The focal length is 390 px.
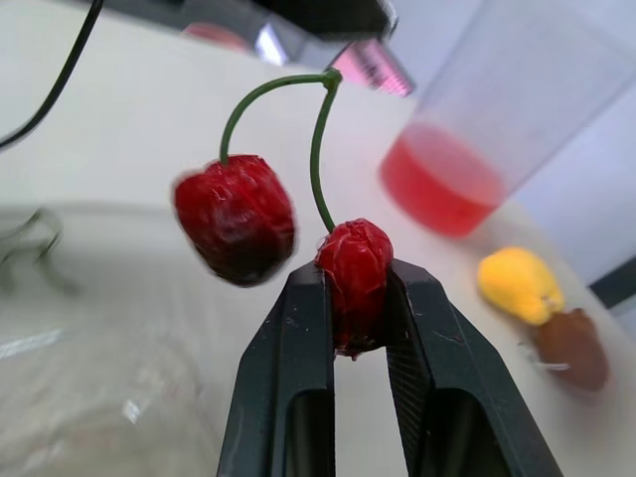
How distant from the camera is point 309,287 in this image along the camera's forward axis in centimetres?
7.7

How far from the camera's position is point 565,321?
1.331ft

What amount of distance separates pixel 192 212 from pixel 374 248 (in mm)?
40

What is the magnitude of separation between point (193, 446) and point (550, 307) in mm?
371

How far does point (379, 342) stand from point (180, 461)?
0.186 metres

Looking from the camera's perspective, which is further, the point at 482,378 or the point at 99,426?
the point at 99,426

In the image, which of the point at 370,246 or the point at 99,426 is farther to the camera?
the point at 99,426

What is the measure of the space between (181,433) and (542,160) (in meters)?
0.429

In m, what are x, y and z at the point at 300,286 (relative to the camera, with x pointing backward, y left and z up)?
(-0.077, 0.003, -0.009)

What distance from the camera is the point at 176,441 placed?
22.0cm

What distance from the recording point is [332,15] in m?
0.109

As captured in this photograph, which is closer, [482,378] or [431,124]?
[482,378]

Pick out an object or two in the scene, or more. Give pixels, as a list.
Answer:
- green stem (318, 128)

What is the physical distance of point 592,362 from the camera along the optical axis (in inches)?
14.99

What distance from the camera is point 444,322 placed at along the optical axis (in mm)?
68

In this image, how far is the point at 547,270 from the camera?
1.405ft

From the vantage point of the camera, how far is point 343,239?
0.086m

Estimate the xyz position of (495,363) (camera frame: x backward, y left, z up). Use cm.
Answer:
(-6.3, -2.9, -2.0)
